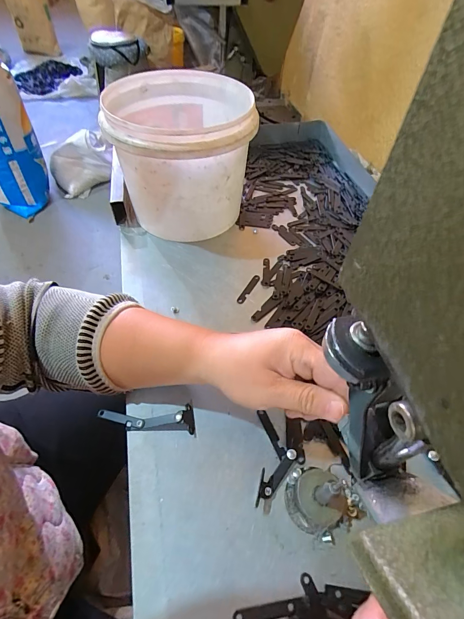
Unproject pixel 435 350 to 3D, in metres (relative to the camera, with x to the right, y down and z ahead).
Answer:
(0.042, 0.009, 0.067)

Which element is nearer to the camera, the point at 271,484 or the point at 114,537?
the point at 271,484

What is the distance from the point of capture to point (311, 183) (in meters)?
0.562

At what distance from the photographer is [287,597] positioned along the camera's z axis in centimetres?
23.4

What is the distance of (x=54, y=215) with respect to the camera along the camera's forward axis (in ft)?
5.520

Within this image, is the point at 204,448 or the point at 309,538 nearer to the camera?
the point at 309,538

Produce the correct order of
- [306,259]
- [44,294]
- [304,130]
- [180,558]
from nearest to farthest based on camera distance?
1. [180,558]
2. [44,294]
3. [306,259]
4. [304,130]

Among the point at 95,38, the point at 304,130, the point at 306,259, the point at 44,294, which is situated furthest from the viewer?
the point at 95,38

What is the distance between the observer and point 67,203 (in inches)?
68.98

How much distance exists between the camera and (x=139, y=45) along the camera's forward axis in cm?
202.9

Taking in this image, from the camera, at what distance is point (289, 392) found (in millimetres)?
228

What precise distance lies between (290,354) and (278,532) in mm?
148

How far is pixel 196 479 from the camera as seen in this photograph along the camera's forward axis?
280 mm

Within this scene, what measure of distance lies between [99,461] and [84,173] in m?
1.794

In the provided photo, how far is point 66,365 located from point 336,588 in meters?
0.277

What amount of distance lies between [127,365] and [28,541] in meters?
0.175

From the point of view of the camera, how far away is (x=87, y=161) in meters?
1.832

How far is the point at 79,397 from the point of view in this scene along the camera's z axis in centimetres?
53.8

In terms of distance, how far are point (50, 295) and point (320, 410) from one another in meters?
0.267

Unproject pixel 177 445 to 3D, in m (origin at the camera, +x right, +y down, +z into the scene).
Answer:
(-0.050, 0.124, 0.296)

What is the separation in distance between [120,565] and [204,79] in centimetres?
69.9

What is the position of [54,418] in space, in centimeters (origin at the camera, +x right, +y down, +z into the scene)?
(-28.4, 17.5, 52.0)

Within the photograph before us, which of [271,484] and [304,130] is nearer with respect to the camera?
[271,484]
